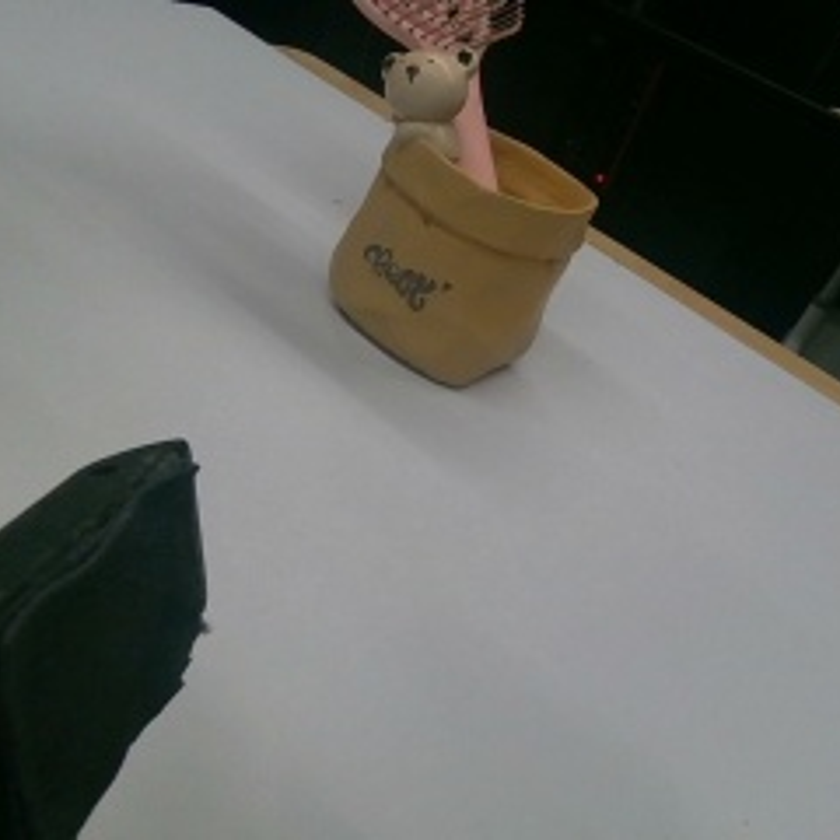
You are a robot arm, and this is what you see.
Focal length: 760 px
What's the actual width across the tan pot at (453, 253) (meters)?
Somewhere near 0.075 meters.

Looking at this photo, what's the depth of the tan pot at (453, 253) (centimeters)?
About 25.9 centimeters.

